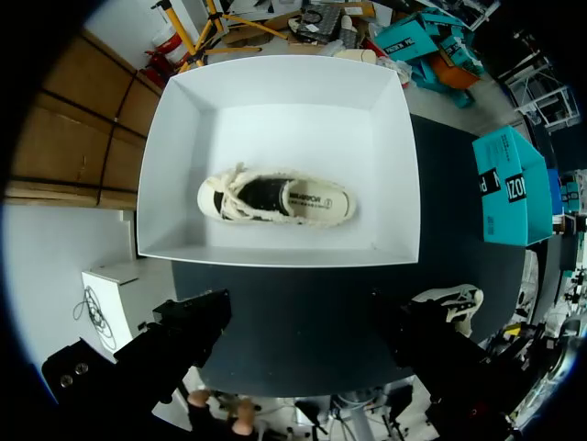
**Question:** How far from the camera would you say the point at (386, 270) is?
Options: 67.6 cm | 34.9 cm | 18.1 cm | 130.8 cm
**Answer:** 34.9 cm

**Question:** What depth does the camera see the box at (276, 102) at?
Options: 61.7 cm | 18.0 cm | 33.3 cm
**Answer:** 33.3 cm

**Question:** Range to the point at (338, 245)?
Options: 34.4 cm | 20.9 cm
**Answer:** 34.4 cm

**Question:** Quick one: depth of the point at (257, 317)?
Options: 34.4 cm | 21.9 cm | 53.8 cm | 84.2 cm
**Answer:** 34.4 cm

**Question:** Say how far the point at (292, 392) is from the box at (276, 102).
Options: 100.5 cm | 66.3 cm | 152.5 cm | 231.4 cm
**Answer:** 66.3 cm

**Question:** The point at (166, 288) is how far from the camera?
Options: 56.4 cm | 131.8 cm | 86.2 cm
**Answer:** 86.2 cm

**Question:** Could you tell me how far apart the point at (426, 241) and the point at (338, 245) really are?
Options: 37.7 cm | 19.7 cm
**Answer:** 19.7 cm

